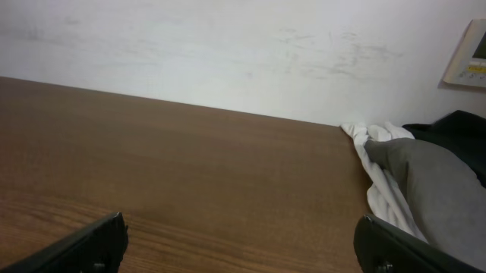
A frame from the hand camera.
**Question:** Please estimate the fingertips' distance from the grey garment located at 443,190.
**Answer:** That's about 32.4cm.

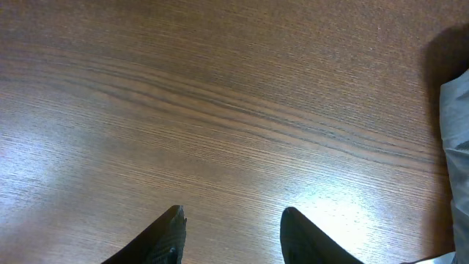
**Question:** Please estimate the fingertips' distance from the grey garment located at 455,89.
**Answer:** That's about 22.4cm.

